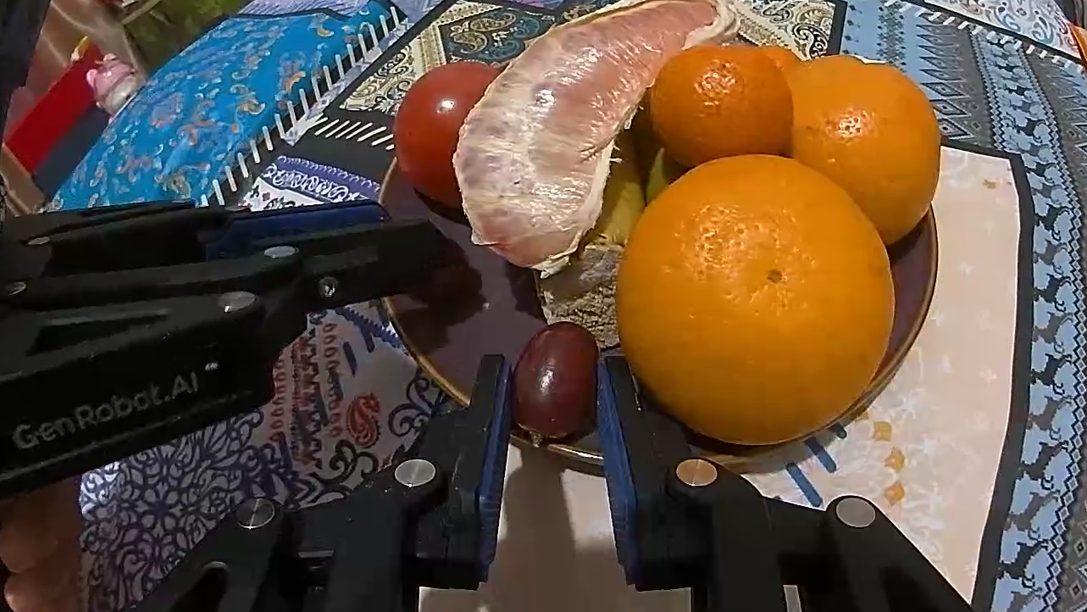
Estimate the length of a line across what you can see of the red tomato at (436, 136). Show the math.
True span ≈ 4.9 cm
Opposite edges: (422, 199), (454, 62)
Apparent span = √((454 - 422)² + (199 - 62)²) = 141 px
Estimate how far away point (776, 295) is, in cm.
9.0
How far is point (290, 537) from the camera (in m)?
0.07
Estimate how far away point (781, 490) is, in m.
0.12
